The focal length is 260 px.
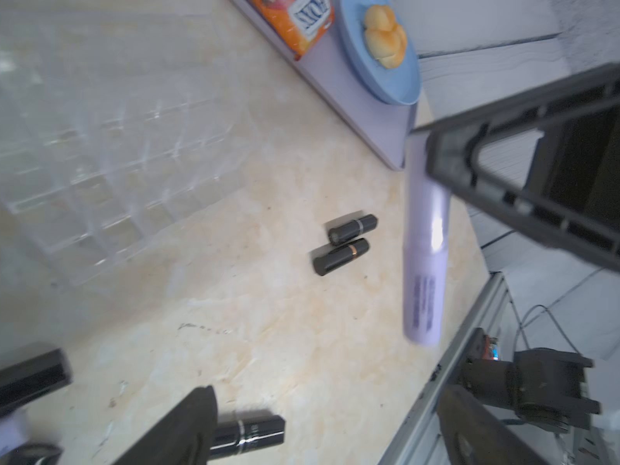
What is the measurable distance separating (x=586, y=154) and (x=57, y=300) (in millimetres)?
264

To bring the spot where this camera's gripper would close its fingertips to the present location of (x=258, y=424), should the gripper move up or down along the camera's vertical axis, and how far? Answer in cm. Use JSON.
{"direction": "down", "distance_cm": 8.2}

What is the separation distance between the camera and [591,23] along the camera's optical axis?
0.441m

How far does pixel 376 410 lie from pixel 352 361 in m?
0.062

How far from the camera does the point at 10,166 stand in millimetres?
155

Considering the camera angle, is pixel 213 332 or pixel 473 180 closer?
pixel 473 180

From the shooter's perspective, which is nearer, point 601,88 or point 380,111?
point 601,88

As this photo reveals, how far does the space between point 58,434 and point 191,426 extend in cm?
13.0

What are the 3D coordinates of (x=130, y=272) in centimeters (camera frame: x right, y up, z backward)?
(-11.9, -2.6, -17.7)

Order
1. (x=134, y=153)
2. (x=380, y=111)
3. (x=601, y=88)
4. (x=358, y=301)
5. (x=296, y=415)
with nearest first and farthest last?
(x=601, y=88) → (x=134, y=153) → (x=296, y=415) → (x=358, y=301) → (x=380, y=111)

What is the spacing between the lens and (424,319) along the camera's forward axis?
4.10 inches

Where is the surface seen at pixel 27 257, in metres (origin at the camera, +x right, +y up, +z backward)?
(-0.157, -0.014, -0.151)

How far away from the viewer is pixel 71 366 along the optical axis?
0.491 ft

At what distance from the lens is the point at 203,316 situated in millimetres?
197

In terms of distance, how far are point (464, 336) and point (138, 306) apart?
0.461 meters

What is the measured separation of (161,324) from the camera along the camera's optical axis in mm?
180

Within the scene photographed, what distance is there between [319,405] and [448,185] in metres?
0.232

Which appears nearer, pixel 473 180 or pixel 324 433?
pixel 473 180

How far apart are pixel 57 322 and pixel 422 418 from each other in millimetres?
376

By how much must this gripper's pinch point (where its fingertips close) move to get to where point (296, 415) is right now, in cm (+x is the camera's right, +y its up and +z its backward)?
(-1.6, -9.6, -13.1)

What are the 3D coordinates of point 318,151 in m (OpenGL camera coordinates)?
(0.011, 0.089, -0.315)

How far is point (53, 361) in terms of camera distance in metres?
0.137

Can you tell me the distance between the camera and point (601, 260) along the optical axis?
0.247 ft

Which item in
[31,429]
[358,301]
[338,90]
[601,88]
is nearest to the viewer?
[601,88]

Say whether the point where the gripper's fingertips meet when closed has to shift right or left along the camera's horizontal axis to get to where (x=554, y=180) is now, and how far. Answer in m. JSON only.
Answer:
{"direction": "right", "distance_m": 0.093}

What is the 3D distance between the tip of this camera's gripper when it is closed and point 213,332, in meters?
0.133

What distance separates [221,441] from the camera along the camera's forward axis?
0.569 feet
